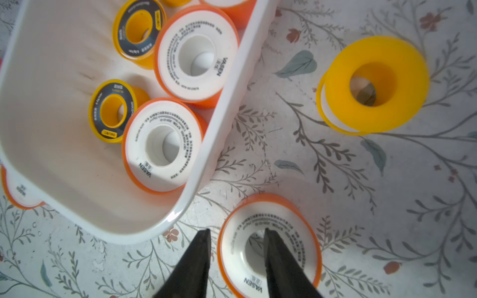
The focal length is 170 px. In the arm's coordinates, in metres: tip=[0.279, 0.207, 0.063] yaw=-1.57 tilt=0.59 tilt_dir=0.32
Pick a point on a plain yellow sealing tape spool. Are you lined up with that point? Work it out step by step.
Plain yellow sealing tape spool: at (381, 59)
Where the gripper would land: (243, 226)
Error right in the picture ≈ 0.090 m
Error up in the picture ≈ 0.104 m
Picture right, in the arm's axes = (cos(yaw), sin(yaw)) = (cos(-1.57), sin(-1.57)) = (0.001, -1.000)
Picture up, in the arm's axes = (-sin(yaw), cos(yaw)) = (1.000, 0.001)
Move = error right * picture right + error up * picture up = 0.090 * (0.001, -1.000) + 0.104 * (1.000, 0.001) = (0.104, -0.090) m
Goal = tip + move = (0.279, 0.207) + (0.104, -0.090) = (0.383, 0.117) m
Length of the move = sqrt(0.104^2 + (-0.090)^2) = 0.138 m
Lined up (within 0.02 m)? 0.138 >= 0.02, so no
